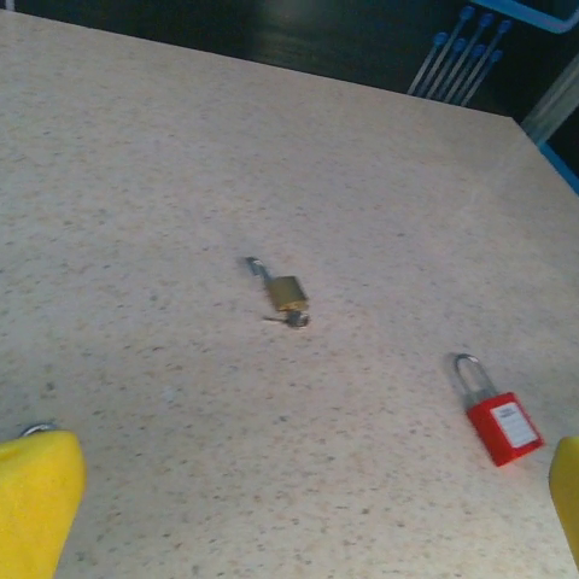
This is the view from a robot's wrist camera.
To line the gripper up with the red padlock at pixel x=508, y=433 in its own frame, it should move 5.5 inches to the right and 6.8 inches down.
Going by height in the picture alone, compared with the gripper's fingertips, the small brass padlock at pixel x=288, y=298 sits higher.
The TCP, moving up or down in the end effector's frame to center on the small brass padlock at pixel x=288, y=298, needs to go 3.7 inches down.
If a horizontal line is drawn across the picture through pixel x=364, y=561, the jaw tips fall above it.
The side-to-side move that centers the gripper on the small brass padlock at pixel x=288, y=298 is 0.8 inches to the left.
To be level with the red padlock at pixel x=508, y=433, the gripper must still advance 7.4 inches.
